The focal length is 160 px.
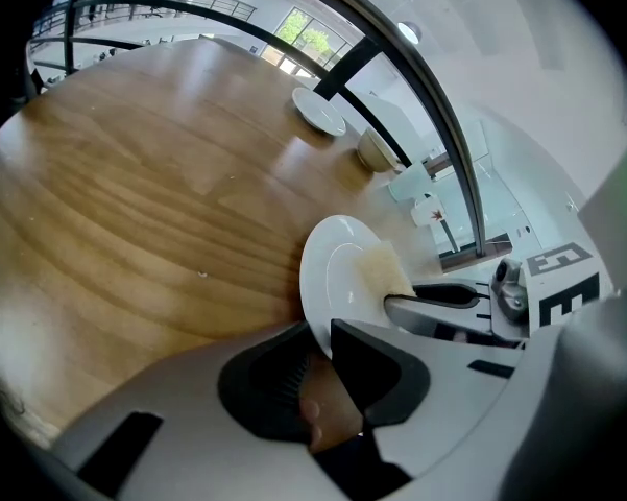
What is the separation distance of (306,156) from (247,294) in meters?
0.17

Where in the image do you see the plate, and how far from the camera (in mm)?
[335, 265], 143 mm

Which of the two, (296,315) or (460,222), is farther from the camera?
(460,222)

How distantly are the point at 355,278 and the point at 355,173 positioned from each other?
19.0 centimetres

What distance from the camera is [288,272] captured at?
0.12 meters

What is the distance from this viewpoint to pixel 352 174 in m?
0.24

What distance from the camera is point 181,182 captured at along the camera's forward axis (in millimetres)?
83

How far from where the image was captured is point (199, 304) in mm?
75

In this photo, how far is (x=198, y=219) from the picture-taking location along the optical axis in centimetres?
8.6

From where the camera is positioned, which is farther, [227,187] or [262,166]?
[262,166]

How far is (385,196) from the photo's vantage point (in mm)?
316

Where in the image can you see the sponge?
(379, 276)

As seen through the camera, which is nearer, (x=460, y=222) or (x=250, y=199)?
(x=250, y=199)

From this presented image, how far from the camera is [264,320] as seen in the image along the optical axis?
9.5 cm

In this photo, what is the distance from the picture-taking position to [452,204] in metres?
2.75

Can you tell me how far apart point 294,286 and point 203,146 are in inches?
5.32

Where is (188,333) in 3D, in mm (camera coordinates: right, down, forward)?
(-67, 45, 66)

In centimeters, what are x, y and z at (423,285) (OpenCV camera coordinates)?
(12.3, 4.0, 15.5)

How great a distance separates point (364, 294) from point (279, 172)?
149mm
